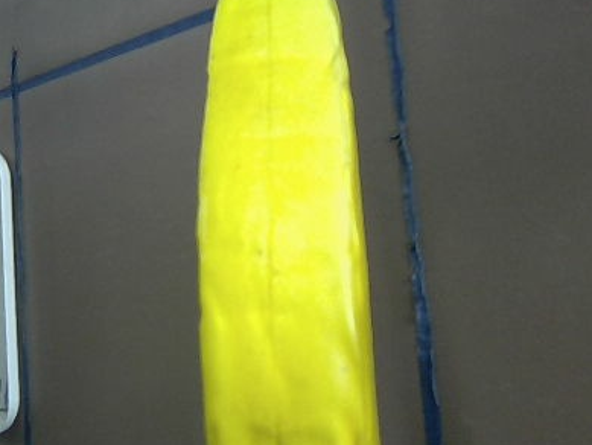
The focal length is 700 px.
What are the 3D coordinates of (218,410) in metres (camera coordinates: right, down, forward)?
(-0.014, 0.034, 0.129)

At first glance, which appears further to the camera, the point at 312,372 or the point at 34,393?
the point at 34,393

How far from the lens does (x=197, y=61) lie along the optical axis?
0.50 meters

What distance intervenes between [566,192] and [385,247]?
104 mm

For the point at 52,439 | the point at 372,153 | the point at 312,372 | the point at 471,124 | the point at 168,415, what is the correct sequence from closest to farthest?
the point at 312,372, the point at 471,124, the point at 372,153, the point at 168,415, the point at 52,439

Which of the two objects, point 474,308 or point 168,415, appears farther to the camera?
point 168,415

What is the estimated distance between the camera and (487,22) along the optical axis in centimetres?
37.3

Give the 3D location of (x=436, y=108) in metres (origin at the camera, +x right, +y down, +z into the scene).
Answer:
(0.077, -0.063, 0.392)

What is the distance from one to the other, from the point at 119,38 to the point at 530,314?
375 millimetres

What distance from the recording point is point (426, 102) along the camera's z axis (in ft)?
1.29

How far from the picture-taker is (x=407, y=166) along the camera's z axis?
0.40m

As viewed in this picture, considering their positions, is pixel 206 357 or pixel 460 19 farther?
pixel 460 19

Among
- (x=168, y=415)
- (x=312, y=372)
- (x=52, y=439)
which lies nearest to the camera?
(x=312, y=372)

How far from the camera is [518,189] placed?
0.37 metres

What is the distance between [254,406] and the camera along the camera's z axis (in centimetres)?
12.5

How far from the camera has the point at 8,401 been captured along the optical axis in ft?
2.13

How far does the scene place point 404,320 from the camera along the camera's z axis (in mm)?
407

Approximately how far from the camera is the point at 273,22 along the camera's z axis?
0.14 m

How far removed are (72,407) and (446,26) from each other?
433 mm

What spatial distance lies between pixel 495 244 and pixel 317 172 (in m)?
0.26

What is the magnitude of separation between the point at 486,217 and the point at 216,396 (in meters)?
0.28

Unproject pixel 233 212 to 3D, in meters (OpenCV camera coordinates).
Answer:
(-0.012, -0.002, 0.133)

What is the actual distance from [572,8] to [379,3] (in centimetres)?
10.9
